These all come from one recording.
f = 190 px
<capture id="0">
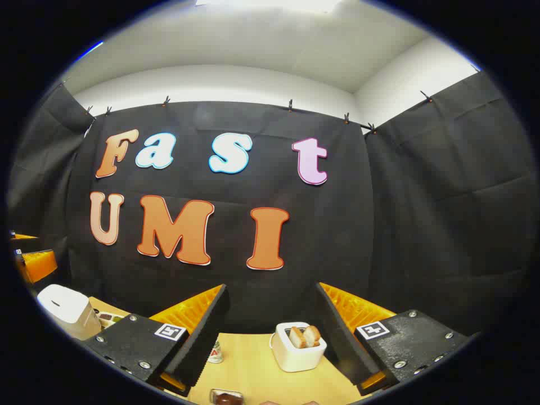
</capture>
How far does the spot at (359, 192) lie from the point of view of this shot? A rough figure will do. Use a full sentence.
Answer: The distance from the camera to the spot at (359, 192) is 896 mm.
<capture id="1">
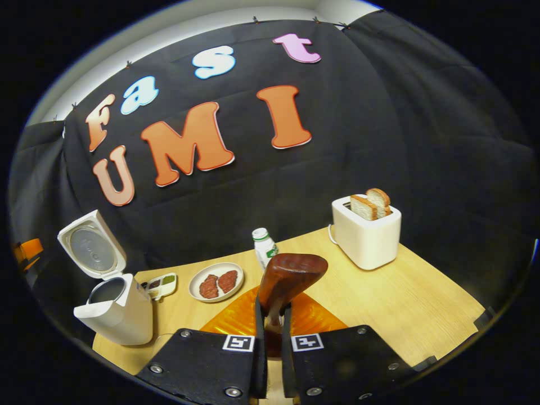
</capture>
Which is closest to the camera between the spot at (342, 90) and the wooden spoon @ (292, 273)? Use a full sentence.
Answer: Between the spot at (342, 90) and the wooden spoon @ (292, 273), the one that comes first in depth is the wooden spoon @ (292, 273).
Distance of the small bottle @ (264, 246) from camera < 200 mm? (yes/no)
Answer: No.
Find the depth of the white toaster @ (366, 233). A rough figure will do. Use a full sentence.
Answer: Along the camera's viewing axis, the white toaster @ (366, 233) is 362 mm out.
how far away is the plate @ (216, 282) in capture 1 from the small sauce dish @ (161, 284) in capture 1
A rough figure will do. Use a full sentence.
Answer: A straight line from the small sauce dish @ (161, 284) in capture 1 to the plate @ (216, 282) in capture 1 would be 280 mm long.
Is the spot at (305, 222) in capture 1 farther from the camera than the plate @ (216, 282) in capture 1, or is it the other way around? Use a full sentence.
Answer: Given the spot at (305, 222) in capture 1 and the plate @ (216, 282) in capture 1, the farther one from the lens is the spot at (305, 222) in capture 1.
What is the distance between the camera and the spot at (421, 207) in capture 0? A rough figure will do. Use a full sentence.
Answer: The spot at (421, 207) in capture 0 sits 625 mm from the camera.
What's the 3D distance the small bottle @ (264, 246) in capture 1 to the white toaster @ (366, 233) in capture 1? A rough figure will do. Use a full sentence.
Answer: A straight line from the small bottle @ (264, 246) in capture 1 to the white toaster @ (366, 233) in capture 1 would be 244 mm long.
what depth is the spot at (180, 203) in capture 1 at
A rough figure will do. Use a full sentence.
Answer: Measured from the camera, the spot at (180, 203) in capture 1 is 721 mm away.
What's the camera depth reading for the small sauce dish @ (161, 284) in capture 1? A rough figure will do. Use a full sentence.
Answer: The photo places the small sauce dish @ (161, 284) in capture 1 at a depth of 570 mm.
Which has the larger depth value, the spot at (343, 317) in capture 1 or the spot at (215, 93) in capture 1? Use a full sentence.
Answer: Between the spot at (343, 317) in capture 1 and the spot at (215, 93) in capture 1, the more distant from the lens is the spot at (215, 93) in capture 1.
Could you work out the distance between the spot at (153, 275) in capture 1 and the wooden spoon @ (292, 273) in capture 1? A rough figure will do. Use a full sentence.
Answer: Measured point to point, the spot at (153, 275) in capture 1 and the wooden spoon @ (292, 273) in capture 1 are 924 mm apart.
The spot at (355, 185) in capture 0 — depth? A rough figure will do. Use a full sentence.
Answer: The spot at (355, 185) in capture 0 is at a depth of 906 mm.
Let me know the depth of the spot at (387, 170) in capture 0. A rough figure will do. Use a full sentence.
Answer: From the lens, the spot at (387, 170) in capture 0 is about 890 mm away.
